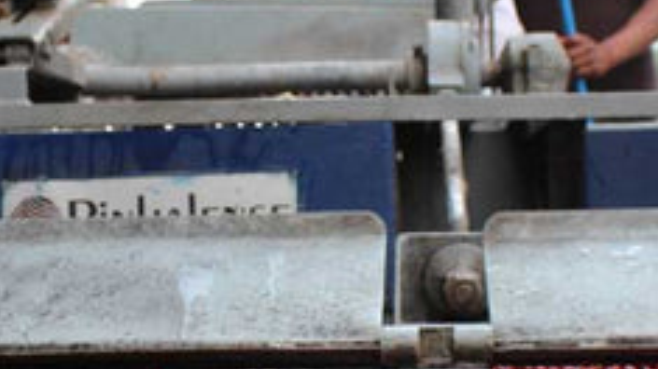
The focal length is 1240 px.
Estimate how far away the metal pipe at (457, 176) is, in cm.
292.8
